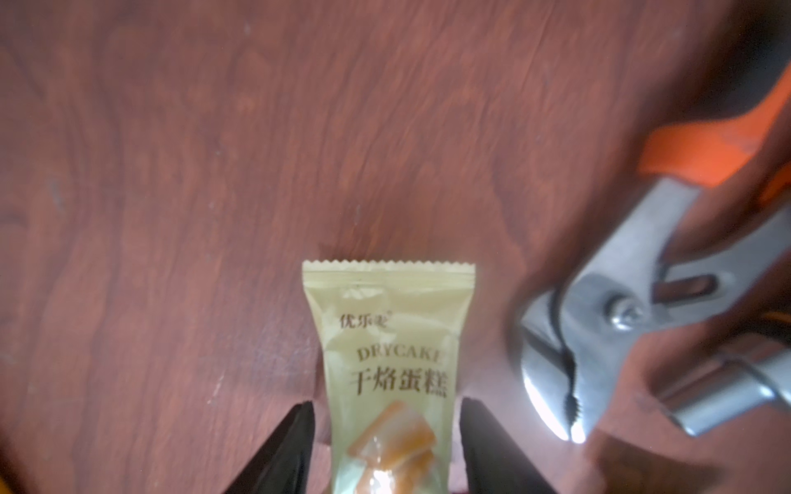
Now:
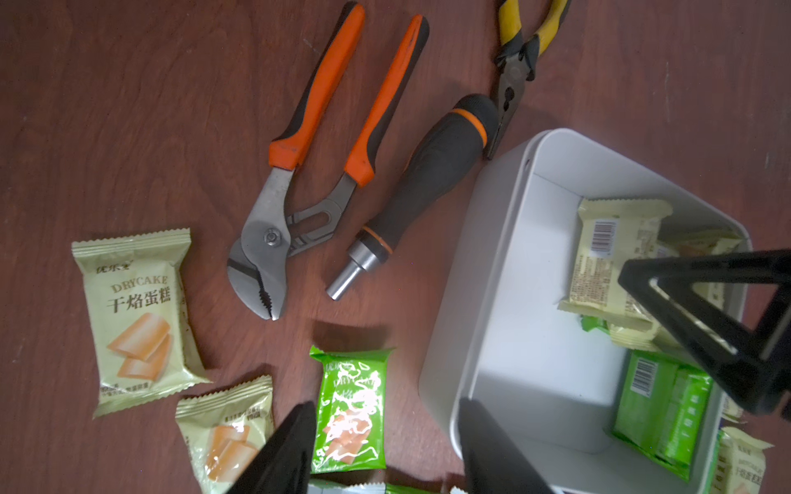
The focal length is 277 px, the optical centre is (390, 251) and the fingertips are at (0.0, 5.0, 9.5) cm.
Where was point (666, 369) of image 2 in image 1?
out of view
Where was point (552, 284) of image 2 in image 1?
out of view
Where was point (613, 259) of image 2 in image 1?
out of view
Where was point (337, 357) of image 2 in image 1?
out of view
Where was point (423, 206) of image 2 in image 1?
out of view
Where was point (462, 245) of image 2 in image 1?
out of view
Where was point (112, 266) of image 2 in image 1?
[362, 318]
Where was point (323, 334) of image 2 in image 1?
[615, 457]
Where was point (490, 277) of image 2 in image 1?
out of view
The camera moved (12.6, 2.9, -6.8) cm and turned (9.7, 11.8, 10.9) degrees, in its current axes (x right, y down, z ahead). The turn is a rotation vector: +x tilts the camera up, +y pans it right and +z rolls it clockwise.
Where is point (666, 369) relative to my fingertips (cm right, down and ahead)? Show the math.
Match in image 1: out of view, so can't triangulate
Depth by eye ≈ 20.5 cm
Right of the camera ≈ 20.6 cm
Down from the camera ≈ 8.2 cm
From the fingertips = (right, down, depth) − fingertips = (20.6, 8.2, 20.5) − (0.0, 5.0, 9.5) = (20.6, 3.2, 11.0) cm
Between the fingers? no
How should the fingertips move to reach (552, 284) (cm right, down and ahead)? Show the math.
Match in image 1: out of view, so can't triangulate
Depth by eye ≈ 22.0 cm
Right of the camera ≈ 12.9 cm
Down from the camera ≈ 2.4 cm
From the fingertips = (right, down, depth) − fingertips = (12.9, 2.4, 22.0) − (0.0, 5.0, 9.5) = (12.9, -2.6, 12.5) cm
Between the fingers? no
